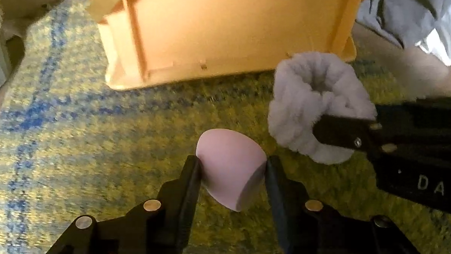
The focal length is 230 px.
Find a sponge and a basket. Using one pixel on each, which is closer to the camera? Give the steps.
Sponge: at (231, 171), depth ~ 10.7 cm
Basket: at (235, 27), depth ~ 20.2 cm
Depths: 10.7 < 20.2
Closer: sponge
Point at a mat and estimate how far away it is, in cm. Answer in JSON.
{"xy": [91, 148], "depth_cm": 16.7}
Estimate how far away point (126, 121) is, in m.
0.189
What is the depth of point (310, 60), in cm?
16.1
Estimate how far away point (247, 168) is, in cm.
10.8
